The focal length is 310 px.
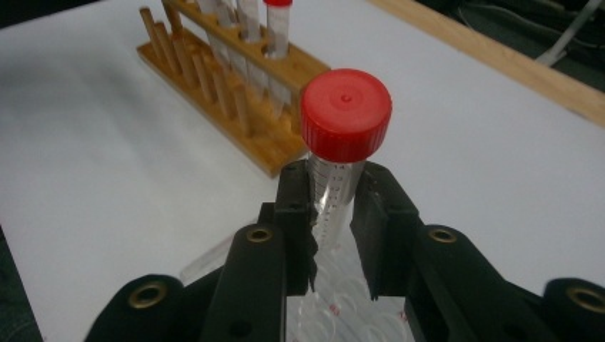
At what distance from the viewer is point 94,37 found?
39.3cm

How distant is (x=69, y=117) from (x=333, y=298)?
0.312 m

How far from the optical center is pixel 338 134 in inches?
2.09

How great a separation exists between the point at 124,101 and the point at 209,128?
10.2 cm

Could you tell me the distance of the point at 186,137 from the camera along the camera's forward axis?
11.96 inches

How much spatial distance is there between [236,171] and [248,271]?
0.751 ft

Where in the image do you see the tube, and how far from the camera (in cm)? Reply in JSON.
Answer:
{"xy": [341, 143], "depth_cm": 5.5}

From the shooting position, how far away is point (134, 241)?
0.241 m

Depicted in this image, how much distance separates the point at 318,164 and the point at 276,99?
0.717ft

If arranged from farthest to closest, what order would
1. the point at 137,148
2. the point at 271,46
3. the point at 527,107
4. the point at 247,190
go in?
1. the point at 527,107
2. the point at 137,148
3. the point at 247,190
4. the point at 271,46

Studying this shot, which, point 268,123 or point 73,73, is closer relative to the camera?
point 268,123

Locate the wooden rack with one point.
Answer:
(229, 91)

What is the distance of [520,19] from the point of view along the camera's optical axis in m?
1.628

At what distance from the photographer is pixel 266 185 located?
0.275 m

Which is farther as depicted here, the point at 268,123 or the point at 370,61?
the point at 370,61

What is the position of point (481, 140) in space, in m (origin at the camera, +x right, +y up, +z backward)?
(0.183, 0.031, -0.314)

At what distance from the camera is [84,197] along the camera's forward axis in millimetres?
262

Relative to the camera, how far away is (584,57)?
4.741ft

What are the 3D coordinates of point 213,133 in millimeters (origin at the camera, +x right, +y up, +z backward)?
(-88, 37, -308)
